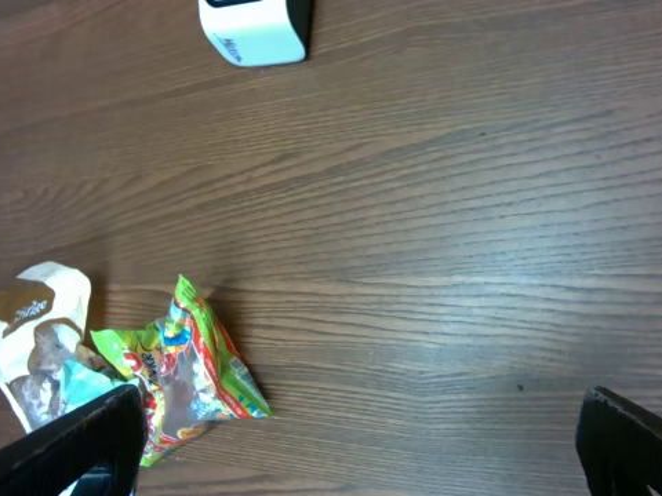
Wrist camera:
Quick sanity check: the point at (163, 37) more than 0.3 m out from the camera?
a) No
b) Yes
b)
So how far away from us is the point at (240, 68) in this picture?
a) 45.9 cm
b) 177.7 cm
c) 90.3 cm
a)
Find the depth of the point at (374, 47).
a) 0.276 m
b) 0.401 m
b)
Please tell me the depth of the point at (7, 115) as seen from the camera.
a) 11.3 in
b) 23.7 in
b)
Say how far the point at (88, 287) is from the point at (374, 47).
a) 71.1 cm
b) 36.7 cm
b)
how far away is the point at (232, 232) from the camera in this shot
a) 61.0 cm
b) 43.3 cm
b)
